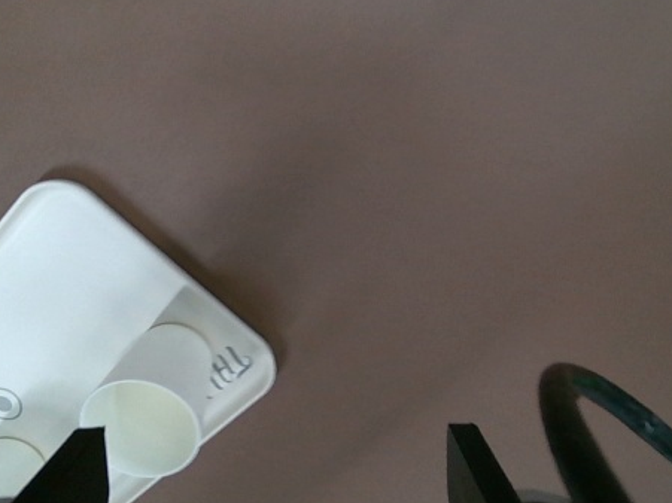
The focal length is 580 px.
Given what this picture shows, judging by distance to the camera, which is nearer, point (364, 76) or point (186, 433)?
point (364, 76)

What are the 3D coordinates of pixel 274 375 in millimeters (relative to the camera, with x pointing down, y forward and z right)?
(91, 427, -45)

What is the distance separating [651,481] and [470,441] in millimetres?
418

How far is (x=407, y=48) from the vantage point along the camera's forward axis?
13.34 inches

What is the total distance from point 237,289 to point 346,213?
9.7 centimetres

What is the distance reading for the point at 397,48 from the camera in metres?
0.339

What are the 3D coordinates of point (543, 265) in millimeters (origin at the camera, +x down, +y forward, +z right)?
(9, 395, 140)

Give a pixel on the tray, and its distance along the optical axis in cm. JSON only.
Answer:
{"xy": [58, 289], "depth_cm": 41.1}

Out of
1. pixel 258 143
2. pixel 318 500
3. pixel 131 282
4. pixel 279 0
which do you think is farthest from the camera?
pixel 318 500

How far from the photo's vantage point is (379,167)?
37.0cm

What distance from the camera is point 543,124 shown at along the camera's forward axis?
13.99 inches

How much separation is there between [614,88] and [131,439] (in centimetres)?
36.7

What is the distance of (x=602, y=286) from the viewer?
400 millimetres

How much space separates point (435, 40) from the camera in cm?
33.6

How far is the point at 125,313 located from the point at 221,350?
7.5 cm

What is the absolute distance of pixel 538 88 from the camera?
34.6 cm

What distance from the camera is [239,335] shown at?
0.424 meters
